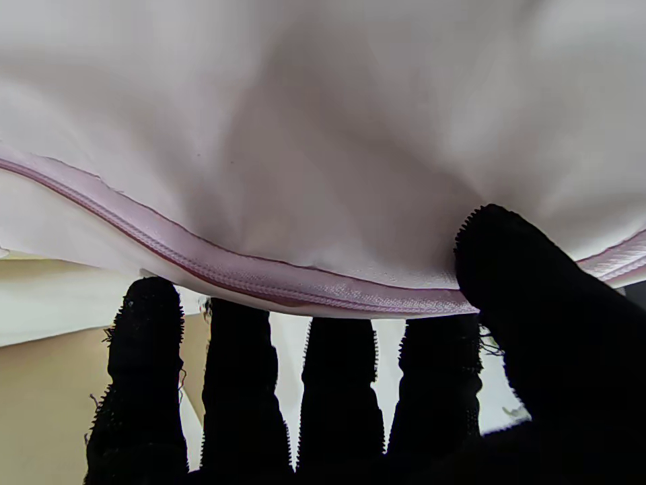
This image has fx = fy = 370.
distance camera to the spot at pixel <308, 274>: 11.7cm
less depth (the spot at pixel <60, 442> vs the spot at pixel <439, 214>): the spot at pixel <439, 214>
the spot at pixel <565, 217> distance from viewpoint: 11.2cm
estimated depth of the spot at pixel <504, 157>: 10.3cm
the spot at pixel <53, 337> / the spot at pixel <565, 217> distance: 37.1cm
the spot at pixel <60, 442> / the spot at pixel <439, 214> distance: 33.0cm
